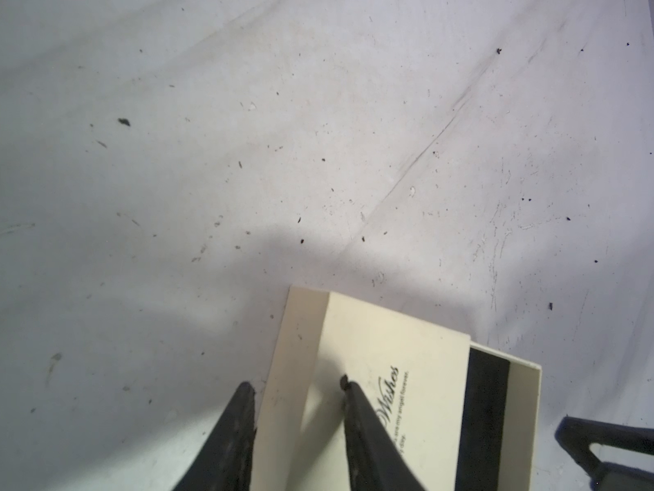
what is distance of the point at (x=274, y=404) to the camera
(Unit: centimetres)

Along the camera's viewing axis, the point at (x=274, y=404) is 10.8 centimetres out.

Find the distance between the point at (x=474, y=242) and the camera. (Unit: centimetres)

The point at (x=474, y=242) appears at a camera distance of 19.8 centimetres.

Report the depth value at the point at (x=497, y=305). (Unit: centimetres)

The camera is separated from the point at (x=497, y=305) by 20.8 centimetres.

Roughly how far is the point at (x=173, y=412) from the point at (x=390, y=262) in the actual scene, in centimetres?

Straight-line distance, the point at (x=173, y=412) to the point at (x=390, y=262): 12.1 centimetres.

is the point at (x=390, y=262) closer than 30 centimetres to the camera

Yep.

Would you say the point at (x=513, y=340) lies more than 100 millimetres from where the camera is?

Yep.

